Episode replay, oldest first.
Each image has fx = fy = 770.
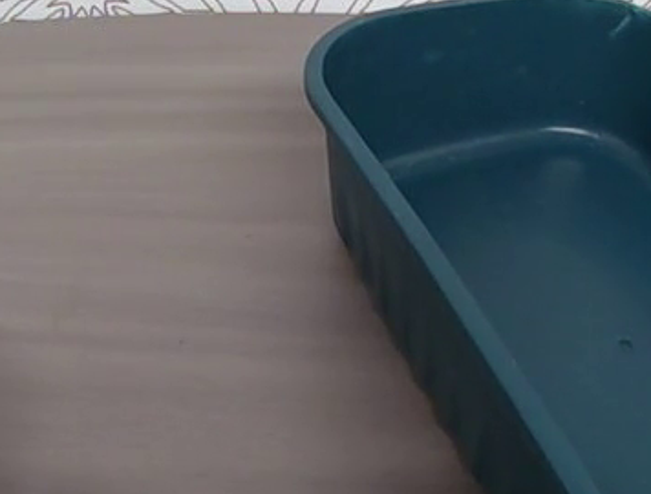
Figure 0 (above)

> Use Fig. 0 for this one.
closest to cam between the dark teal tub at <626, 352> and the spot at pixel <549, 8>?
The dark teal tub at <626, 352>
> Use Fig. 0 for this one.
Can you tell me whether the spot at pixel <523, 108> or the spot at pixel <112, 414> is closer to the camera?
The spot at pixel <112, 414>
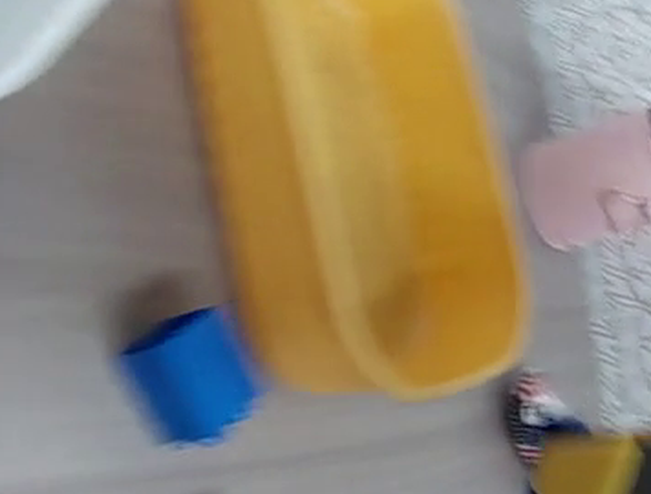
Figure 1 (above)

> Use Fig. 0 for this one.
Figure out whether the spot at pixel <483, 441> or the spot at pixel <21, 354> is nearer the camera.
The spot at pixel <483, 441>
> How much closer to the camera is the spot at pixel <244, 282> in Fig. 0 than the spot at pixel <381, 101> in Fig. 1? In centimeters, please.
18.5 centimeters
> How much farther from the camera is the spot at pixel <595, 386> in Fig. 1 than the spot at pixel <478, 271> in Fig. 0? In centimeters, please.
39.7 centimeters
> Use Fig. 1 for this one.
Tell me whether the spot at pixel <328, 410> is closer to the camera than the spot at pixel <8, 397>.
No
